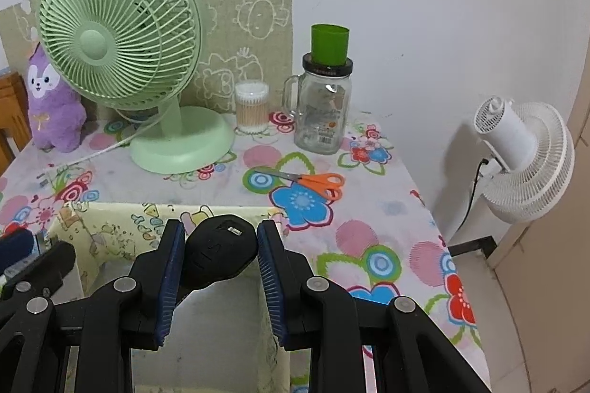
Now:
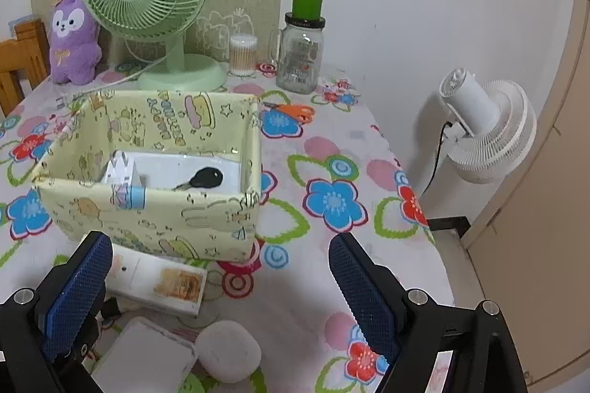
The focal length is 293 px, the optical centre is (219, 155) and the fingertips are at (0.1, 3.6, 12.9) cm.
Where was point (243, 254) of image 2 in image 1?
out of view
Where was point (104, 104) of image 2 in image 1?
[79, 218]
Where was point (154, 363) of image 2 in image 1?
out of view
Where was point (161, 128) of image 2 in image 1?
[154, 246]
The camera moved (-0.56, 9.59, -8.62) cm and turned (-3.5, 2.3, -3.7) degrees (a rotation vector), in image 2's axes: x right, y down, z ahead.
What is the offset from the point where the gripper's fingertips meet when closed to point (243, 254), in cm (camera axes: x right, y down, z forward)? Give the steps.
In image 1: out of view, so can't triangulate
Estimated depth ≈ 24.9 cm
Right of the camera ≈ 2.1 cm
Down from the camera ≈ 8.8 cm
From the fingertips = (right, down, depth) − fingertips = (2.1, 8.8, 24.9) − (0.1, 3.6, 12.9) = (2.0, 5.2, 12.0) cm
Between the fingers? no
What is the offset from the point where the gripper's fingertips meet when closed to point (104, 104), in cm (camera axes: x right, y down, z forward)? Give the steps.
In image 1: (79, 218)
Lens distortion: too large to triangulate
Estimated depth ≈ 33.3 cm
Right of the camera ≈ -14.0 cm
Down from the camera ≈ -6.1 cm
From the fingertips = (right, down, depth) − fingertips = (-14.0, -6.1, 33.3) − (0.1, 3.6, 12.9) = (-14.1, -9.7, 20.4) cm
Between the fingers? no
